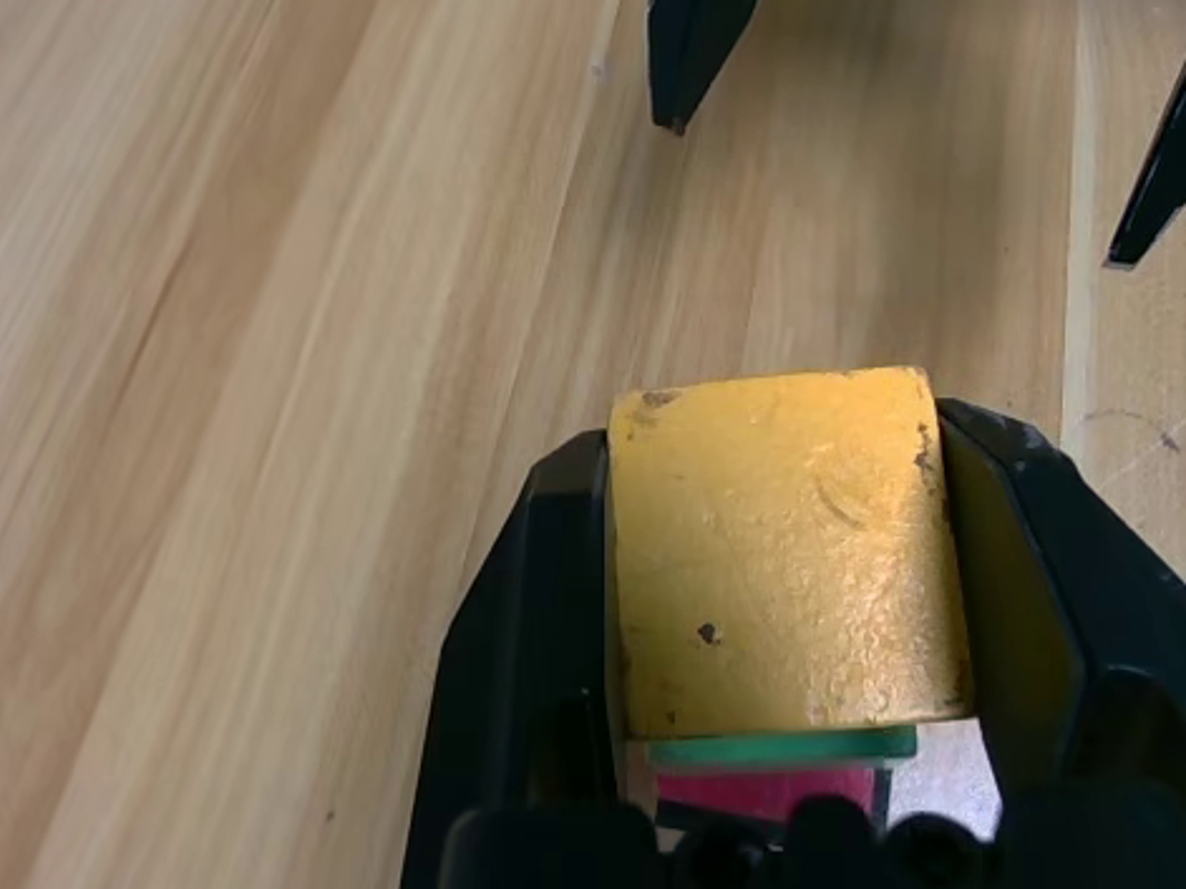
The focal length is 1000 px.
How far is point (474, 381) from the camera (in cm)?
26.7
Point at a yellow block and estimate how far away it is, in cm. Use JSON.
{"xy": [784, 547], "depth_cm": 11.7}
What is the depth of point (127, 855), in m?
0.228
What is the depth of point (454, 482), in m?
0.257
